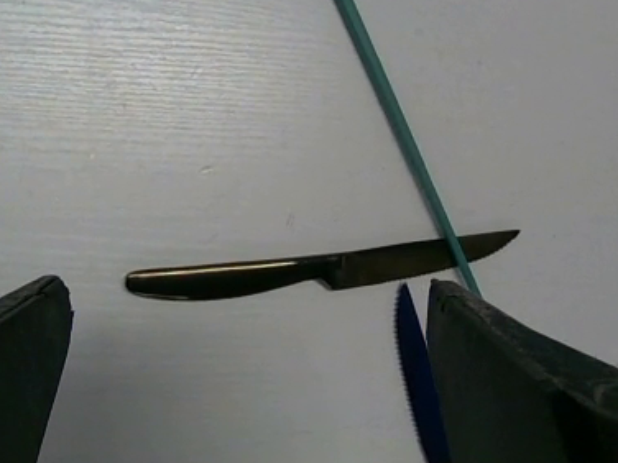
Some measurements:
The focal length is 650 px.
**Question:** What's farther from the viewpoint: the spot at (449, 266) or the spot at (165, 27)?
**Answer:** When the spot at (449, 266) and the spot at (165, 27) are compared by camera distance, the farther is the spot at (449, 266).

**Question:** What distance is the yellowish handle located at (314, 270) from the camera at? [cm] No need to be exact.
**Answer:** Judging by eye, the yellowish handle located at (314, 270) is 33 cm from the camera.

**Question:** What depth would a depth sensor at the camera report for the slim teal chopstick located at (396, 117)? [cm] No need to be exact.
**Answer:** Judging by eye, the slim teal chopstick located at (396, 117) is 34 cm from the camera.

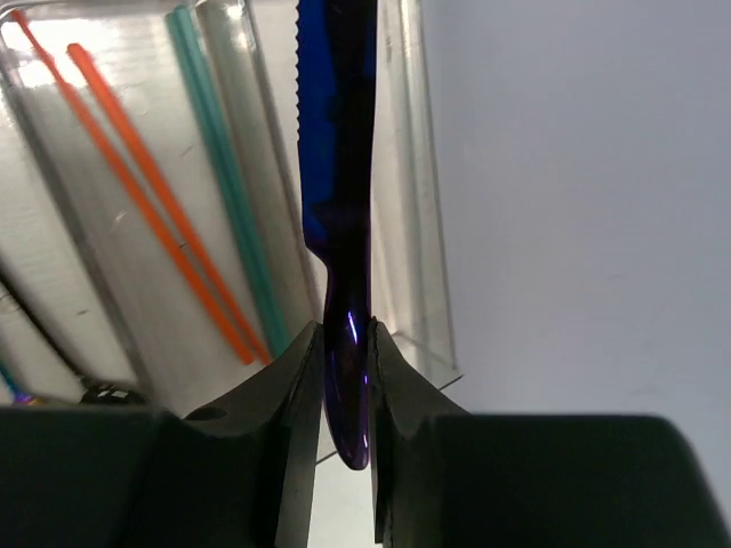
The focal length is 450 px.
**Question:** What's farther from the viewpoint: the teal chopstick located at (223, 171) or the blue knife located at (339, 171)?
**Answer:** When the teal chopstick located at (223, 171) and the blue knife located at (339, 171) are compared by camera distance, the farther is the teal chopstick.

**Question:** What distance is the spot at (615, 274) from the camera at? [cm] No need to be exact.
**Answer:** Judging by eye, the spot at (615, 274) is 25 cm from the camera.

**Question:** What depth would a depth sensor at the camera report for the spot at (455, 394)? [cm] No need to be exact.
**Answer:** Judging by eye, the spot at (455, 394) is 41 cm from the camera.

